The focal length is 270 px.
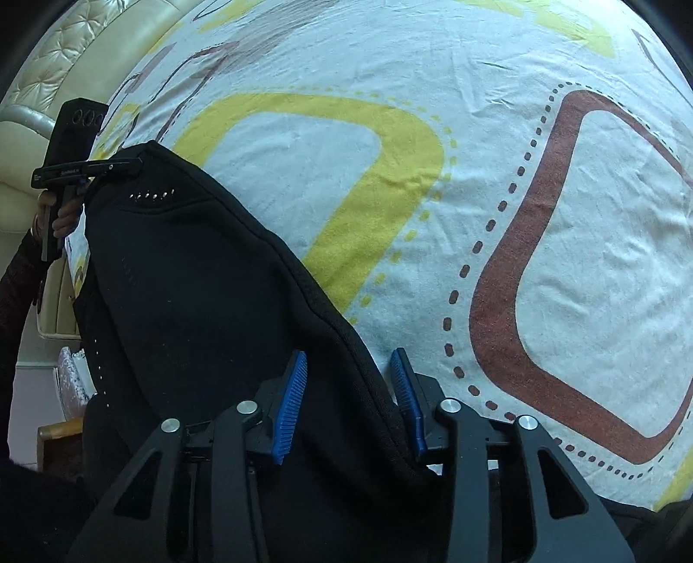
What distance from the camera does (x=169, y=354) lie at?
0.138 metres

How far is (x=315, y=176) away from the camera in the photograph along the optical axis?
15.5 cm

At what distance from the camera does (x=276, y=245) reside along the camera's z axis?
0.140 meters

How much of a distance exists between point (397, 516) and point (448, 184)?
7.11 inches

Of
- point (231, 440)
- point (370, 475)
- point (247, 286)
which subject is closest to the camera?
point (231, 440)

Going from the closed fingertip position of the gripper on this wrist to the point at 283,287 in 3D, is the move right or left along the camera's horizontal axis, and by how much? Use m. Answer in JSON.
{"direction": "left", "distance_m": 0.036}

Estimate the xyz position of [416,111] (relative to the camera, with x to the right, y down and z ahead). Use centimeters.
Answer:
(4.3, -11.5, 14.0)

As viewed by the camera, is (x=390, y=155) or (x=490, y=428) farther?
(x=390, y=155)

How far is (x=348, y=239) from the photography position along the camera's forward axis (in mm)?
144

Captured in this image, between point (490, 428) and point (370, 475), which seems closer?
point (490, 428)

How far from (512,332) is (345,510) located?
0.130m

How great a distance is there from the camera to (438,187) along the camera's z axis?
13.2 cm

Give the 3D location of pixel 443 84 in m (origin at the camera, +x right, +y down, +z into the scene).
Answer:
(0.065, -0.144, 0.137)

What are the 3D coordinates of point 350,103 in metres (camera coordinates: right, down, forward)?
(0.000, -0.131, 0.155)

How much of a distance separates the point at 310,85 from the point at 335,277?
16.4cm

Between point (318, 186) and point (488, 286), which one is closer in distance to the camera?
point (488, 286)

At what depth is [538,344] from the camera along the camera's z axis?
109 millimetres

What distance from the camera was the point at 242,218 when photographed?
149mm

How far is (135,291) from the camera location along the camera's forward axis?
0.157 m

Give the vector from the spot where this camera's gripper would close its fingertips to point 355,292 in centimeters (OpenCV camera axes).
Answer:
(0.1, -3.5, 1.1)

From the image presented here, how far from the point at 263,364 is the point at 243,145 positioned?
16.8 centimetres

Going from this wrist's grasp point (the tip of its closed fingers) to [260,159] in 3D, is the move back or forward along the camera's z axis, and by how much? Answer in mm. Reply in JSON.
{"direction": "forward", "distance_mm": 41}

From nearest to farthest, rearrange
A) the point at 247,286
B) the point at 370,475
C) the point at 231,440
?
the point at 231,440
the point at 370,475
the point at 247,286

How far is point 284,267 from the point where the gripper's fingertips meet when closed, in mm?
60

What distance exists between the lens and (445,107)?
5.32 inches

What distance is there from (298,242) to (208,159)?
13.4 centimetres

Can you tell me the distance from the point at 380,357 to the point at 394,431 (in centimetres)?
4.1
